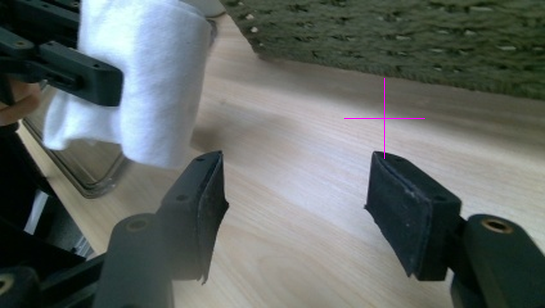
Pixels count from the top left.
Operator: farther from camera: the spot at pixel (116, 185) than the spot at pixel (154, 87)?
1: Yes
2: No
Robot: 1: Yes
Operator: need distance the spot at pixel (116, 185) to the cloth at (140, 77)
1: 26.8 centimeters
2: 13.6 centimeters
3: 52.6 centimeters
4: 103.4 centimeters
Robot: 2: 13.6 centimeters
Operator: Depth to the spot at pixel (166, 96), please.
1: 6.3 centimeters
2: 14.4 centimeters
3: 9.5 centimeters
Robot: 2: 14.4 centimeters
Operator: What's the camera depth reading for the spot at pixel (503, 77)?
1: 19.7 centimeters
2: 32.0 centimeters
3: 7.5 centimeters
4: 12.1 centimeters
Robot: 4: 12.1 centimeters
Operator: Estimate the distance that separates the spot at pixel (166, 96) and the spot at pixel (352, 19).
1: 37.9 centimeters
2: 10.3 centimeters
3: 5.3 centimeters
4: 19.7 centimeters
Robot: 2: 10.3 centimeters
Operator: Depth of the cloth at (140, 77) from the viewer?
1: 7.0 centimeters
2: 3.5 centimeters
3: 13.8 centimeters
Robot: 3: 13.8 centimeters
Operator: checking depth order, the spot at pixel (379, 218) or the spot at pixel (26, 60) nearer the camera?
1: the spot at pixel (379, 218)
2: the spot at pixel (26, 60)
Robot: 1: the spot at pixel (379, 218)
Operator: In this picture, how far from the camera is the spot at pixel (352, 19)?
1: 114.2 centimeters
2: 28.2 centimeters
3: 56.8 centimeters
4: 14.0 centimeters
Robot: 4: 14.0 centimeters
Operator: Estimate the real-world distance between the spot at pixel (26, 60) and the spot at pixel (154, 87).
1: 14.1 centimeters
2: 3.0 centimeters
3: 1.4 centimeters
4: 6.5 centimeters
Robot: 4: 6.5 centimeters
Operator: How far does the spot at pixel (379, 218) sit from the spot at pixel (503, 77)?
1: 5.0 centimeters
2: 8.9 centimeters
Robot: 2: 8.9 centimeters
